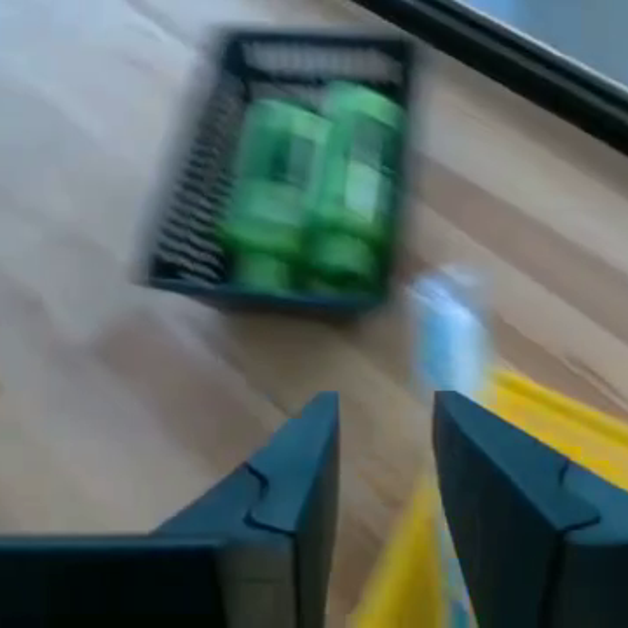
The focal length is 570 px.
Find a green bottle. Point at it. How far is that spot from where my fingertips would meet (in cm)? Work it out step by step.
Where the fingertips would meet: pixel (396, 408), depth: about 10.9 cm
Green bottle: pixel (285, 128), depth: about 27.4 cm
Ahead = object depth - fingertip depth = 27.4 - 10.9 = 16.5 cm
Right of the fingertips: about -3.8 cm
Down from the fingertips: about -10.8 cm
Distance = sqrt(ahead^2 + right^2 + down^2) = sqrt(16.5^2 + (-3.8)^2 + (-10.8)^2) = 20.1 cm
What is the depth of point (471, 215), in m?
0.306
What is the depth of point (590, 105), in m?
0.315
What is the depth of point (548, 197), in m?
0.307
